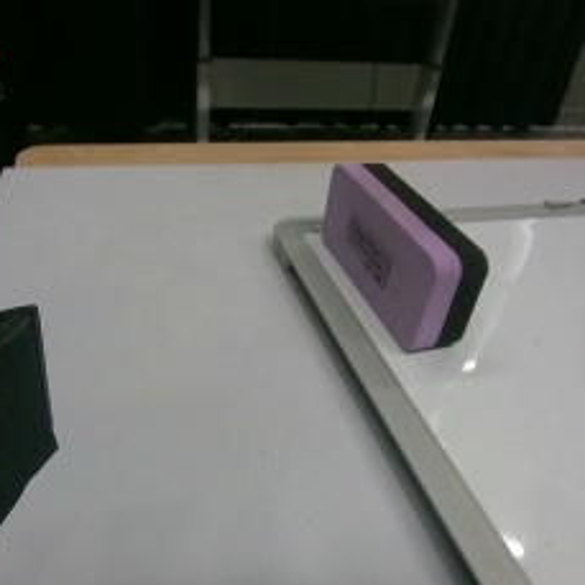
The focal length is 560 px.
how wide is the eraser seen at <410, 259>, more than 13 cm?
no
